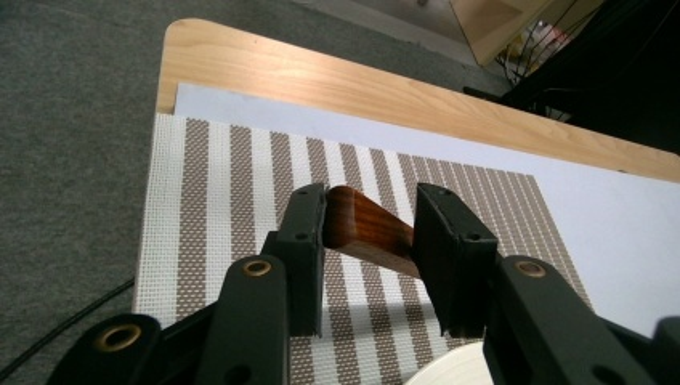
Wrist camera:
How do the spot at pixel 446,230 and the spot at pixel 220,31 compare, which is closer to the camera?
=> The spot at pixel 446,230
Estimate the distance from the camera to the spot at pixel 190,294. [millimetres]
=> 147 mm
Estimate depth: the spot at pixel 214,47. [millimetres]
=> 247 mm
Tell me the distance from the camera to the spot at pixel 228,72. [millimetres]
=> 242 mm
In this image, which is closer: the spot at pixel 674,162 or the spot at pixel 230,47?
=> The spot at pixel 230,47
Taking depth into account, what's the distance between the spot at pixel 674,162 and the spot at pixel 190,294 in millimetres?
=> 747 mm
